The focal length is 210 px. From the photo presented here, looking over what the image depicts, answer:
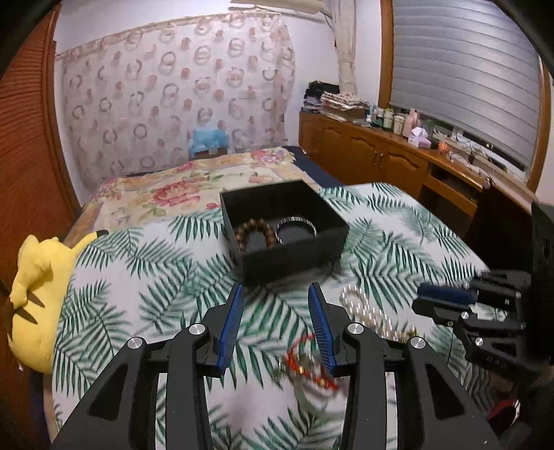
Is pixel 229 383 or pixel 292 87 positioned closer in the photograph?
pixel 229 383

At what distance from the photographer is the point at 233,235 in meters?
0.220

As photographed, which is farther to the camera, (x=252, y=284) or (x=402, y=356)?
(x=252, y=284)

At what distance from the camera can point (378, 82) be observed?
1422mm

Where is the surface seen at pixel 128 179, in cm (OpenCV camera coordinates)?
(-96.6, -36.7, 110.9)

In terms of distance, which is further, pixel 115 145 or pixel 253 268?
pixel 115 145

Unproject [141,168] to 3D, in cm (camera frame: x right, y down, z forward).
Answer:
(-132.0, -66.0, 169.9)

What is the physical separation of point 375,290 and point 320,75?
2430 mm

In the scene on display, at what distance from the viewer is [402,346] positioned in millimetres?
66

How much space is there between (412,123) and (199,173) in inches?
59.24

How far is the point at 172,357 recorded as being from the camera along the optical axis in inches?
2.29

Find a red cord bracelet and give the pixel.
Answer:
(305, 360)

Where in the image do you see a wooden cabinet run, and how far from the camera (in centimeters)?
[398,163], 118.3 centimeters

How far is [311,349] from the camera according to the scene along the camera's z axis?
0.585 feet

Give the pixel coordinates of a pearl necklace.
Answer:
(364, 310)

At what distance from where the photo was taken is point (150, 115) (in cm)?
145.8

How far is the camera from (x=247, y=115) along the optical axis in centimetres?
185.7

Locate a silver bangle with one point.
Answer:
[297,224]

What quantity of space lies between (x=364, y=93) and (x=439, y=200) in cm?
131.9

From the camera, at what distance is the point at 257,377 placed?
0.519ft

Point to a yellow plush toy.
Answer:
(38, 301)

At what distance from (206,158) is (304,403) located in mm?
1860

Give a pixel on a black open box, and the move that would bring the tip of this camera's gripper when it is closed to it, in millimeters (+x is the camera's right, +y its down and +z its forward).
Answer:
(294, 242), offset (18, -28, 81)
